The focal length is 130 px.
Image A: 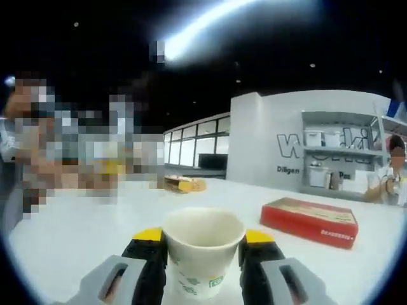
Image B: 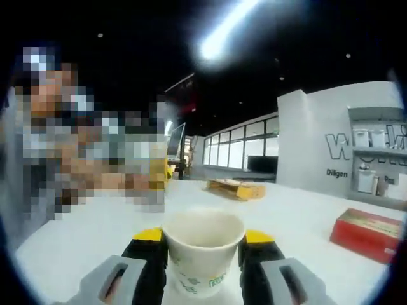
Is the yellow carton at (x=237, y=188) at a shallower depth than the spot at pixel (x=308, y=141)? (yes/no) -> yes
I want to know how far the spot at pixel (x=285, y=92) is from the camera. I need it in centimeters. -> 226.5 cm
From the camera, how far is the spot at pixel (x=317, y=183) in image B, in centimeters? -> 181.6 cm
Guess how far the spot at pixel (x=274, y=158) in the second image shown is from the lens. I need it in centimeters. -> 306.1 cm
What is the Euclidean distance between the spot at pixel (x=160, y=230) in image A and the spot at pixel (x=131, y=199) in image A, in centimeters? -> 31.0 cm
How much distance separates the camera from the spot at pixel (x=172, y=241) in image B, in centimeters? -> 7.7 cm
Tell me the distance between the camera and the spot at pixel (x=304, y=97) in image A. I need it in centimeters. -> 189.6 cm
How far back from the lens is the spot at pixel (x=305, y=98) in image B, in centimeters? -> 189.8 cm
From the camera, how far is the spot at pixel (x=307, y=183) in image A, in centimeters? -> 154.5 cm
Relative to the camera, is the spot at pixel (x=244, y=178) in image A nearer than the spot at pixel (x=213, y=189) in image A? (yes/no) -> no
